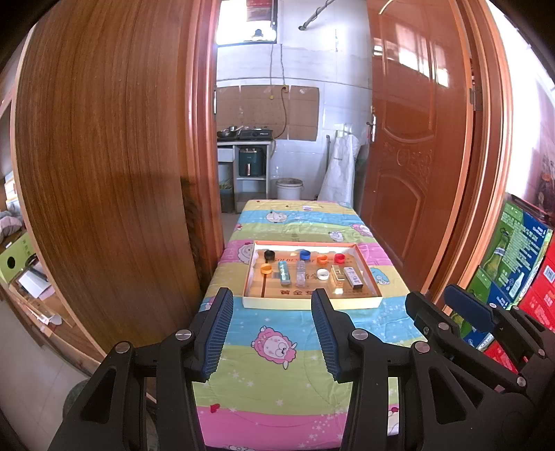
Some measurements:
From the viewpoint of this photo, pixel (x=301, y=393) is 0.26 metres away.
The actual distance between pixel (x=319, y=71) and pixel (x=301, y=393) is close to 2.68 metres.
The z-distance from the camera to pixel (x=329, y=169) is 1.85 metres.
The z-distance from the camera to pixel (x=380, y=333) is 0.36 metres.
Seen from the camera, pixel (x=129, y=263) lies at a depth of 0.23 metres.
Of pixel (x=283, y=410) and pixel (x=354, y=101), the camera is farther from pixel (x=354, y=101).
